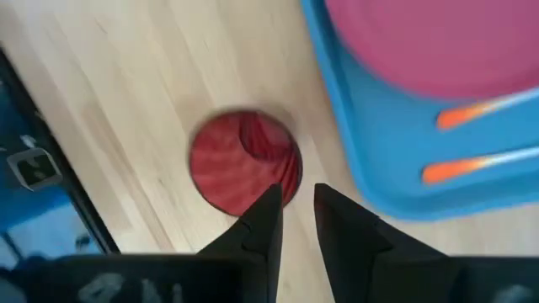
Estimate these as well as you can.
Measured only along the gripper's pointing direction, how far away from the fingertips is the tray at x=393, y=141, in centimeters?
16.7
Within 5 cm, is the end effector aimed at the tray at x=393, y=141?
no
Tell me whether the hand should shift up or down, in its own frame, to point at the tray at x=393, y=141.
down
